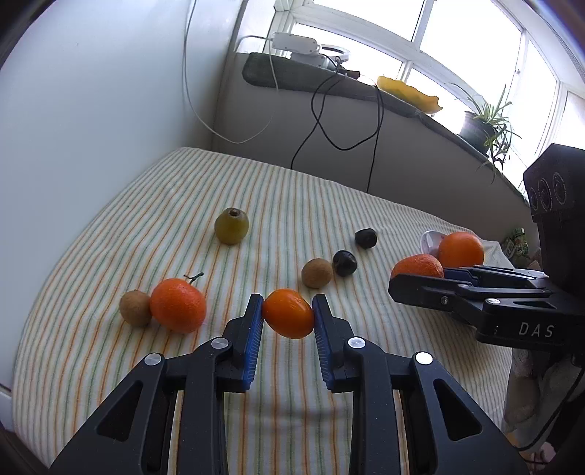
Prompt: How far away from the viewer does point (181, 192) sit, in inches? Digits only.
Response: 9.5

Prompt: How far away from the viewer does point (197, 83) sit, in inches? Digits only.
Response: 12.2

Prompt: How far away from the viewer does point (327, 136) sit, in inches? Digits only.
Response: 19.0

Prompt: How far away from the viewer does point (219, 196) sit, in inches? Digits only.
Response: 10.0

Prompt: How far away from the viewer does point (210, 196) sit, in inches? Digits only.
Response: 9.8

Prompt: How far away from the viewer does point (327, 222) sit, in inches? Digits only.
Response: 10.6

